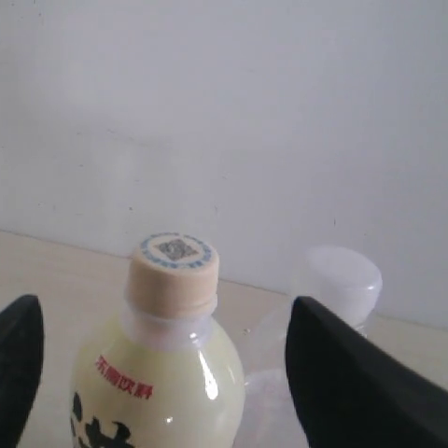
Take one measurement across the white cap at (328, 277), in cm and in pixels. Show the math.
Actual size ≈ 9.3 cm
Opposite edges: (298, 263), (376, 299)
Size in pixels = √((376 − 298)² + (299 − 263)²) = 86 px
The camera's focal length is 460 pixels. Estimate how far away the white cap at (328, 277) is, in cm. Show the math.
Depth = focal length × actual size ÷ size in pixels = 460 × 9.3 ÷ 86 = 49.7 cm
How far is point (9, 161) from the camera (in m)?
0.549
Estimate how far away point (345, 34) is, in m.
0.415
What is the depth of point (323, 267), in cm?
51.3
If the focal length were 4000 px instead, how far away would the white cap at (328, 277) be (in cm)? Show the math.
Depth = focal length × actual size ÷ size in pixels = 4000 × 9.3 ÷ 86 = 432.6 cm
